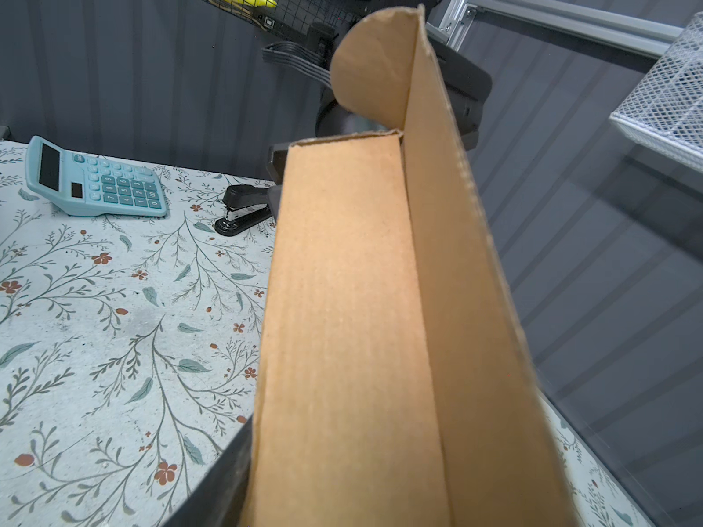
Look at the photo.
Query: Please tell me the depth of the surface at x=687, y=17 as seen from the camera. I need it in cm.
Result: 39.0cm.
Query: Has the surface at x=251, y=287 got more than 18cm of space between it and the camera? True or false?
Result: True.
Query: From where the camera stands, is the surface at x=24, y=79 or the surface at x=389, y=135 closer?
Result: The surface at x=389, y=135.
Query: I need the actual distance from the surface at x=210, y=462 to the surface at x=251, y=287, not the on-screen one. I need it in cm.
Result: 20.6cm.
